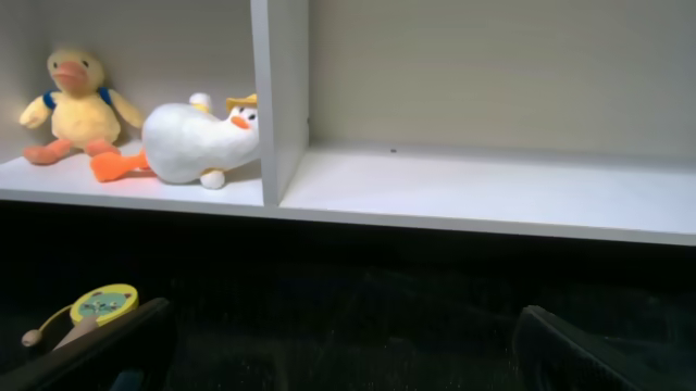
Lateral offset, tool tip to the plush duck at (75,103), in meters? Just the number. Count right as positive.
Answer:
-0.298
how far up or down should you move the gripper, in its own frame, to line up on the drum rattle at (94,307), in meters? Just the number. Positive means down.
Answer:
0.150
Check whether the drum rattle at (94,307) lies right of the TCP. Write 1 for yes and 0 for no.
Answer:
0
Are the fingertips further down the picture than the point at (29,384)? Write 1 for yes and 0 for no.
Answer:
0
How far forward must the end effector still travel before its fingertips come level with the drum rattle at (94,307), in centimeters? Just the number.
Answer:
14.3
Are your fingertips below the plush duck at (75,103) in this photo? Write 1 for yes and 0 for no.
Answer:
1
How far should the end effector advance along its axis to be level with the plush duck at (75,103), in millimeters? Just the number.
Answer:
306
